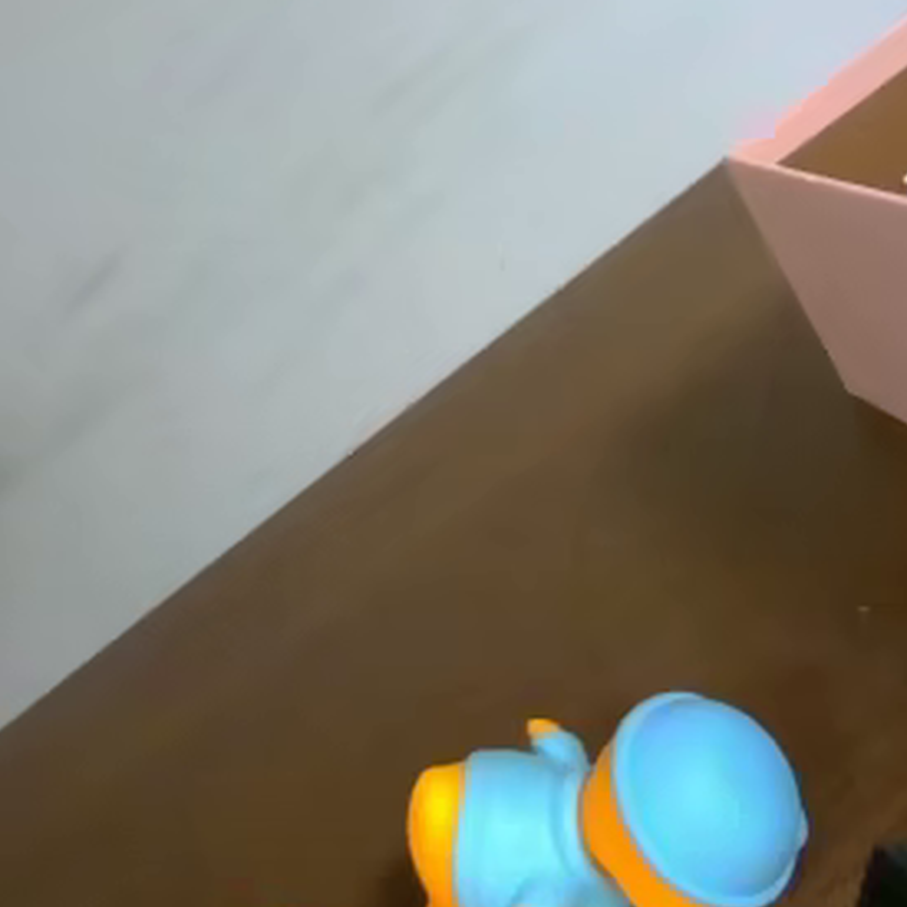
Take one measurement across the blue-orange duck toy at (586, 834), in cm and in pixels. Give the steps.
Actual span ~ 10.1 cm
Edges: (418, 870), (796, 790)
Apparent span = sqrt((796 - 418)**2 + (870 - 790)**2) = 386 px
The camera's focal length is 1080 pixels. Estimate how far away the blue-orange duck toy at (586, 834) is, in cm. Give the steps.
Distance from the camera = focal length * actual span / apparent span = 1080 * 10.1 / 386 = 28.3 cm
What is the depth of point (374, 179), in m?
0.579
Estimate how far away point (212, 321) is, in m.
0.597
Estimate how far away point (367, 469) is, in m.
0.609
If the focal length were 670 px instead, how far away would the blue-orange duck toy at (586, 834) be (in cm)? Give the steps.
Distance from the camera = focal length * actual span / apparent span = 670 * 10.1 / 386 = 17.5 cm
